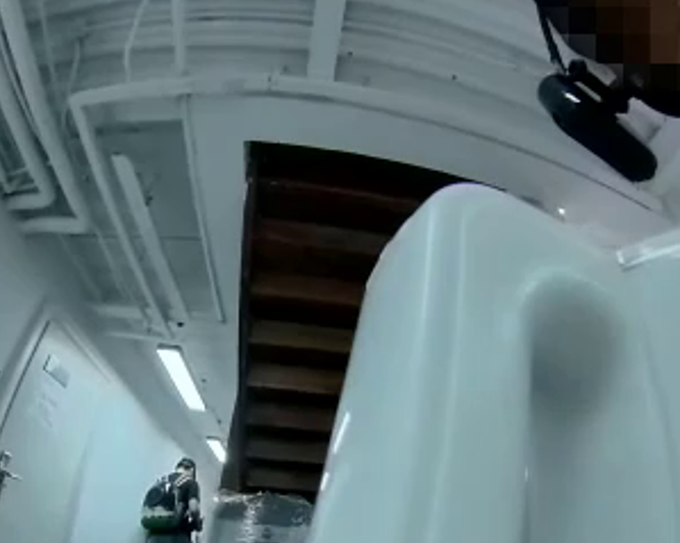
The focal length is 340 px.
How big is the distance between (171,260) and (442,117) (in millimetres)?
1906

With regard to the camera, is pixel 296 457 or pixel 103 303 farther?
pixel 103 303

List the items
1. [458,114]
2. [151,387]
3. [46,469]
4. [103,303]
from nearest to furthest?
[458,114] < [46,469] < [103,303] < [151,387]

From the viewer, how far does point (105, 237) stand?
2.006 meters

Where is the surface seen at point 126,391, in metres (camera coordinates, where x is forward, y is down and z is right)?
(2.927, 1.044, -2.121)

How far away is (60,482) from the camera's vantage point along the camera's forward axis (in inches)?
70.85

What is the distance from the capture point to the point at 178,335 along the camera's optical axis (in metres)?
2.819

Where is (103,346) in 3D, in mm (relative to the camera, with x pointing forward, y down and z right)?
(2605, 514, -2033)

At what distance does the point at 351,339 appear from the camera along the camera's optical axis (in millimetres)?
1980

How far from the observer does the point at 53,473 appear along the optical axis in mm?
1749

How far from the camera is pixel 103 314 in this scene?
7.963ft

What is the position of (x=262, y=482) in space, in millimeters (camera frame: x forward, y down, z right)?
(2089, 1469, -582)

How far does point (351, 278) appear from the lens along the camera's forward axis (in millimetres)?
1966

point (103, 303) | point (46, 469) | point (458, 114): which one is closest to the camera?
point (458, 114)

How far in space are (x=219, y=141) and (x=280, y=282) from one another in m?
0.763

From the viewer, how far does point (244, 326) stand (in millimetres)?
1839

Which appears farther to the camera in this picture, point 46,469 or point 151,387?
point 151,387

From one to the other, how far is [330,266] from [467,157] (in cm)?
87.1

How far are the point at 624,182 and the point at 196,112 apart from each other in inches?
78.35

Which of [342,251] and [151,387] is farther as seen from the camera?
[151,387]

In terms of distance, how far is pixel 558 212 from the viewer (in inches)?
63.06

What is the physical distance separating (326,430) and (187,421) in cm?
311.0

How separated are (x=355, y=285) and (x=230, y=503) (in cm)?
130.1
